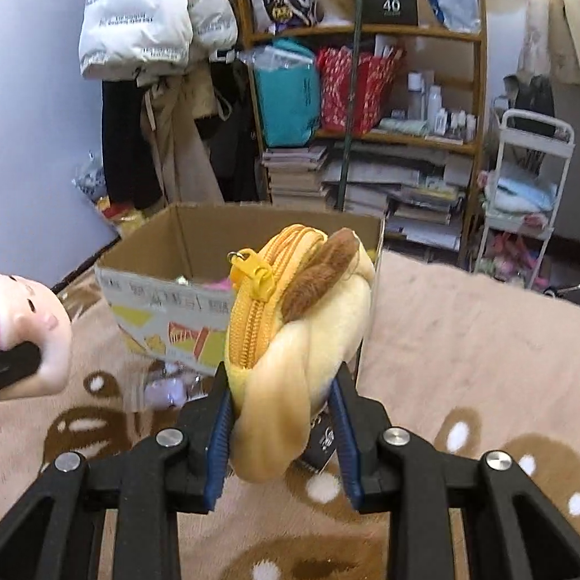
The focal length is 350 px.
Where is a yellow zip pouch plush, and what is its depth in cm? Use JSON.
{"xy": [301, 312], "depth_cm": 10.3}
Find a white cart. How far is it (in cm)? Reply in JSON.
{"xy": [509, 136], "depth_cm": 60.2}
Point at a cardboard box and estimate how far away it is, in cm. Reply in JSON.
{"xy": [170, 320], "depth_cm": 28.1}
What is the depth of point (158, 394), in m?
0.297
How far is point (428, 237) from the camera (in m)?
1.014
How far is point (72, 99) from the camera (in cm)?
94.0
